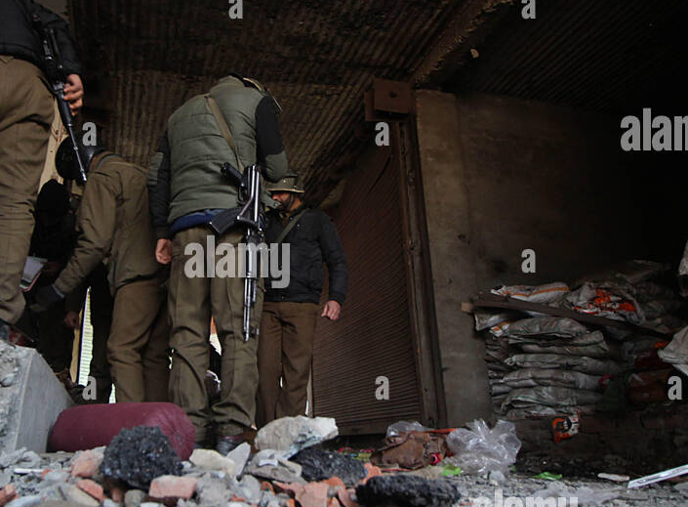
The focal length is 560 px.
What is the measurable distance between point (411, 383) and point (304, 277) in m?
1.34

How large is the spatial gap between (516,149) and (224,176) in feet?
10.6

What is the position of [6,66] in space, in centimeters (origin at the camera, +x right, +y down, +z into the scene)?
(-140, -77, 220)

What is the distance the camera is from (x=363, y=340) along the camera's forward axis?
557 cm

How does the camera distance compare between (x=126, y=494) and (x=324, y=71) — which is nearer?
(x=126, y=494)

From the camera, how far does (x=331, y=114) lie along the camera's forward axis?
5.54 m

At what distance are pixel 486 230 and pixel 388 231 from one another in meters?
0.84

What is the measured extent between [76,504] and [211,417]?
5.19 feet

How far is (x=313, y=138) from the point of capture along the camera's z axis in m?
5.85

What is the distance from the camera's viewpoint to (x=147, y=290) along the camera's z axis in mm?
3095

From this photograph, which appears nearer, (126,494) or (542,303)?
(126,494)

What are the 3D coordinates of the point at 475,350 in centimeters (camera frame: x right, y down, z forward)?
(94, 74, 443)

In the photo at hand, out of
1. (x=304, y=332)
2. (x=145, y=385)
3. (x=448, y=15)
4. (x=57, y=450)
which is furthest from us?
(x=448, y=15)

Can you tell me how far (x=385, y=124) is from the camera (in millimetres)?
5270

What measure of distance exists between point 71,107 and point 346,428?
4014 millimetres

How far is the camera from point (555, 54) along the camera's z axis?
4918mm

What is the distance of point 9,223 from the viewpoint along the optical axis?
2.14m

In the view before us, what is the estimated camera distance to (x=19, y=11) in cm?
235

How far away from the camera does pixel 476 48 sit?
15.7 ft

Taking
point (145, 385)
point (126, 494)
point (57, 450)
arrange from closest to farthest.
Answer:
point (126, 494) → point (57, 450) → point (145, 385)

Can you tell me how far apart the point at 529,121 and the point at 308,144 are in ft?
6.58

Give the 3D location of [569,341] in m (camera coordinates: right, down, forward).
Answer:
(1.44, 0.61, 4.04)

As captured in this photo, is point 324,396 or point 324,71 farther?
point 324,396
